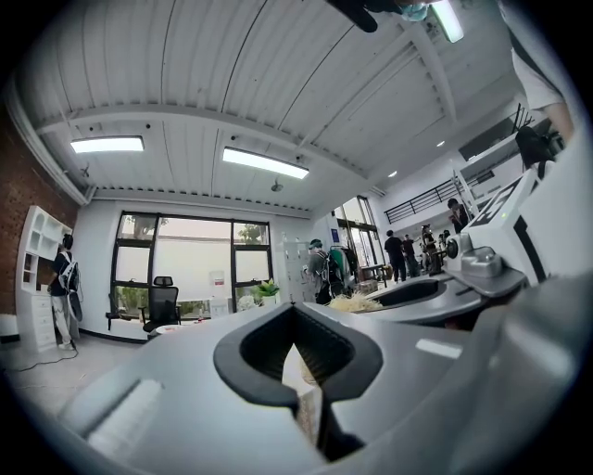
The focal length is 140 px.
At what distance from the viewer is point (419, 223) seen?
5.696m

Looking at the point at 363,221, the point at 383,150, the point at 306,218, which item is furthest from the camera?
the point at 363,221

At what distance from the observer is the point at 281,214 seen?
3.627 meters

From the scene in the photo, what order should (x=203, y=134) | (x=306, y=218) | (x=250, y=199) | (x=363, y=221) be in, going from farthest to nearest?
(x=363, y=221) > (x=306, y=218) > (x=250, y=199) > (x=203, y=134)

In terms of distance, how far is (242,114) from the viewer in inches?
51.73

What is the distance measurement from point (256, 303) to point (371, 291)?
2.793m

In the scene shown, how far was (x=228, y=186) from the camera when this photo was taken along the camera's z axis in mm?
2605

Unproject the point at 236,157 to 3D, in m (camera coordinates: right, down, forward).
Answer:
(-0.654, -0.932, 1.507)

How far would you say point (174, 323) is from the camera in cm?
155.0

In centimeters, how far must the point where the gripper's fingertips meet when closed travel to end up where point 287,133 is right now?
213.3

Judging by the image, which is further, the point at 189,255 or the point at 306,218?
the point at 306,218

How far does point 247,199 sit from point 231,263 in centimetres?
150.9

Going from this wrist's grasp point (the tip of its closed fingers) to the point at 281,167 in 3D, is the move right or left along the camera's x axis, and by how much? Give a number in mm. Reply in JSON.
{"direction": "left", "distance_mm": 137}

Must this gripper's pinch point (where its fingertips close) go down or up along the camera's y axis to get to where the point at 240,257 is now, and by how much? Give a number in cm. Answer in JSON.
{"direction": "down", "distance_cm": 49.4}

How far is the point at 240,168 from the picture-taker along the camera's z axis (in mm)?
2198

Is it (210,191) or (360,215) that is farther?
(360,215)

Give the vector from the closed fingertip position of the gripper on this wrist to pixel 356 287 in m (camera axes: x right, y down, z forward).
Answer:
(1.684, 1.323, 3.160)

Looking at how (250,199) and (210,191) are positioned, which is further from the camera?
(250,199)

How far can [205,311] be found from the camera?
7.865 feet

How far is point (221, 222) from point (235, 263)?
1.044 m

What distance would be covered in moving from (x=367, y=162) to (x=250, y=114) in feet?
7.233

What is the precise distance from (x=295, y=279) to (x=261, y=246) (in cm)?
122.9

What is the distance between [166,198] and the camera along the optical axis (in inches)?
87.46

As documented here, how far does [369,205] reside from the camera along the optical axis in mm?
7390

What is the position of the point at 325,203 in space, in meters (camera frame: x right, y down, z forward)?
(0.949, -0.823, 3.667)

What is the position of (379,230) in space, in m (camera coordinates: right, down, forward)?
(4.796, -0.181, 6.780)

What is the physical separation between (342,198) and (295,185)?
1.221 meters
